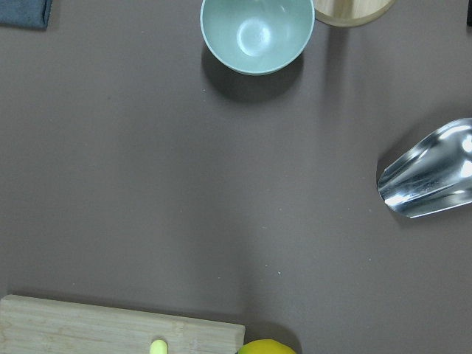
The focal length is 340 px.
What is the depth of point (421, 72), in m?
0.441
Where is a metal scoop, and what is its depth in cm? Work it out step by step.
Pixel: (432, 173)
Endpoints: (421, 140), (440, 211)
Span in the image = sqrt((440 - 421)^2 + (211 - 140)^2) = 73 px
Physical span: about 8.9 cm
Distance = focal length * physical span / span in the image = 340 * 8.9 / 73 = 41.5 cm
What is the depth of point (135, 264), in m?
0.459
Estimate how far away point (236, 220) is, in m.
0.452
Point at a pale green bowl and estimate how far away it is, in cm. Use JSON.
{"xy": [257, 33], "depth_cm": 44.9}
